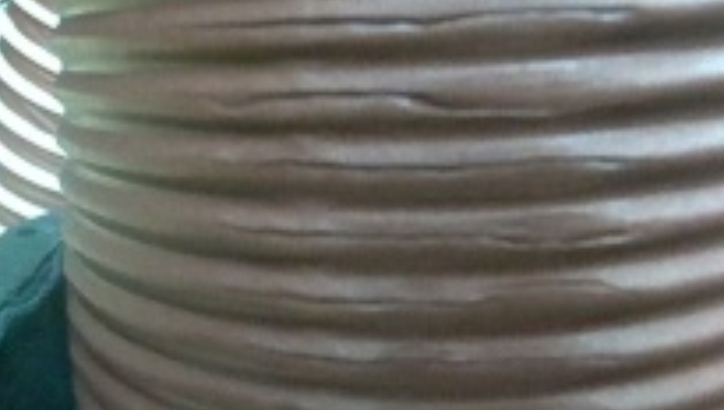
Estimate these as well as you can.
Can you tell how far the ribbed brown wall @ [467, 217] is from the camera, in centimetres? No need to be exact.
5 cm.
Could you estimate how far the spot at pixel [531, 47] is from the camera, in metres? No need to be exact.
Approximately 0.05 m.
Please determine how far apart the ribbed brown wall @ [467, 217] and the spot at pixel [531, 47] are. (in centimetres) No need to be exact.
Approximately 1 cm.
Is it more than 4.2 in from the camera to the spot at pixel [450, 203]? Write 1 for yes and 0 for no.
0
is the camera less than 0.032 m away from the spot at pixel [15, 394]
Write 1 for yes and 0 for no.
0
